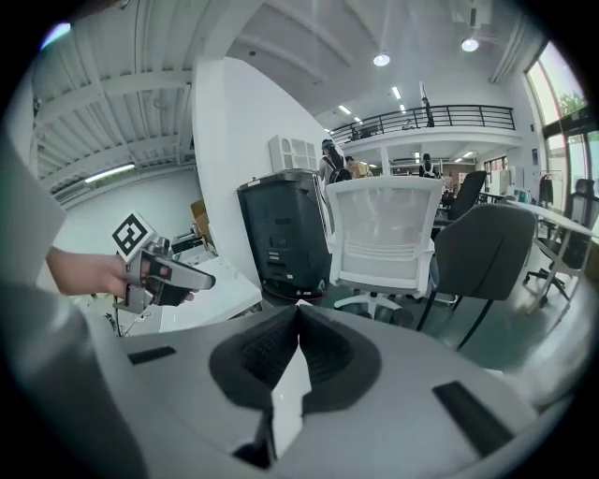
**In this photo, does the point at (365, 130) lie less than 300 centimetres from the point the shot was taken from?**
No.

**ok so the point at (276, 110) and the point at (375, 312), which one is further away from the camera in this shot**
The point at (276, 110).

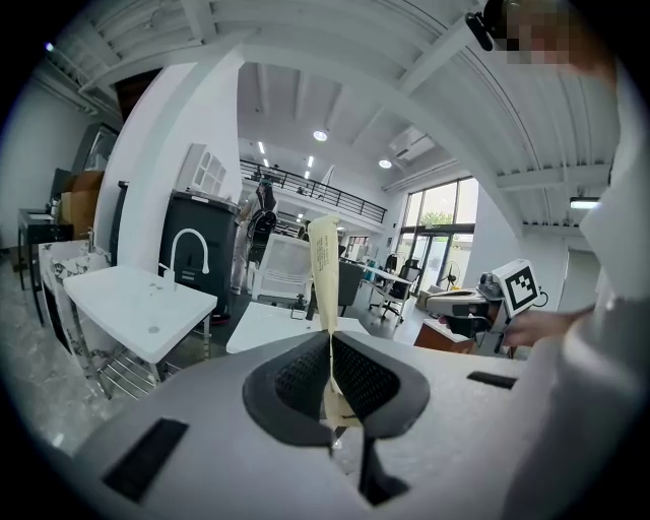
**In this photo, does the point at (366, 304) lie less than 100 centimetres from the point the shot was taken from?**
No.

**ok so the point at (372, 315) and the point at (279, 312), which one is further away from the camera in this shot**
The point at (372, 315).

